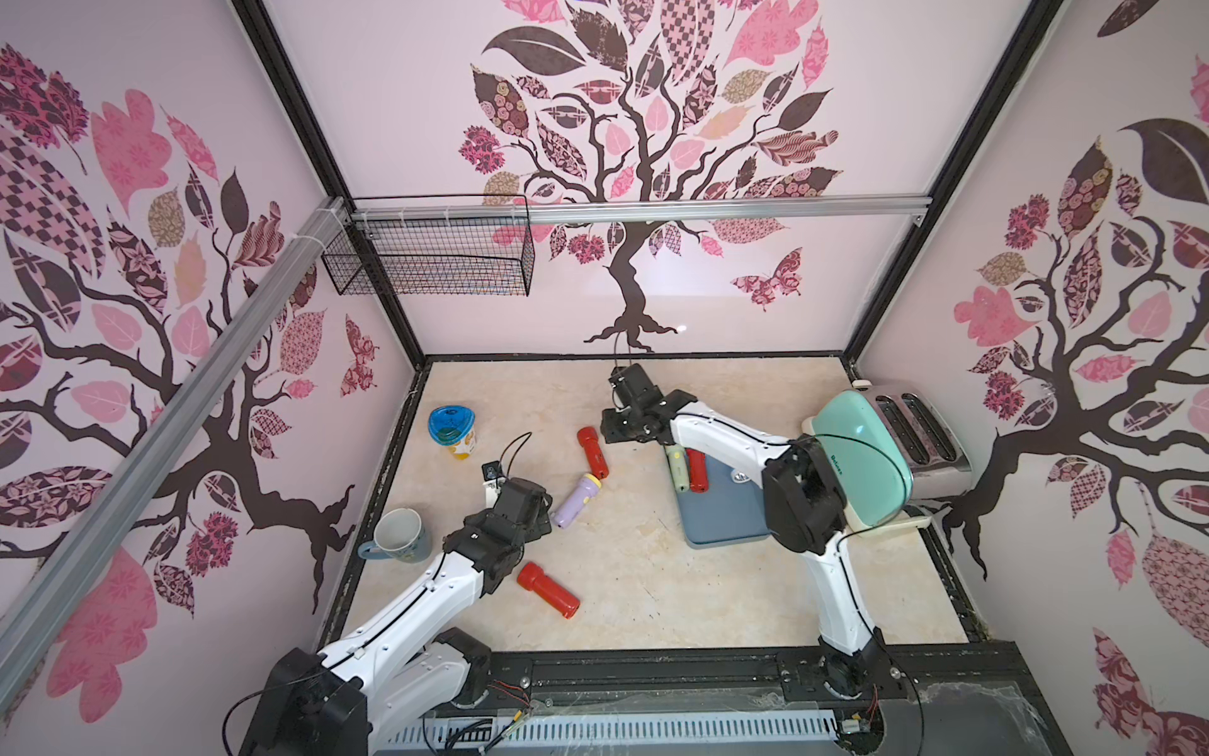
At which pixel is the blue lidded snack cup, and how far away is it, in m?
(451, 426), 0.961 m
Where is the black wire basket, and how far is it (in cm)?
(364, 257), 97.6 cm
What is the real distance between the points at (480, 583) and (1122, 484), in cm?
86.0
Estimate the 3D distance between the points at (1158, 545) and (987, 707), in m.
0.36
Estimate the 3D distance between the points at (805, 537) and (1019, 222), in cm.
67.6
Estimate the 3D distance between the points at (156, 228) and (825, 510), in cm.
90.2
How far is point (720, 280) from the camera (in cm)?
112.0
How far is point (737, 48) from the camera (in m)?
0.75
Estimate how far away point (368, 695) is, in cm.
42.5
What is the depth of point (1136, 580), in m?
0.61
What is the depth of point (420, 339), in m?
1.22
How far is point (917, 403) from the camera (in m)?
0.91
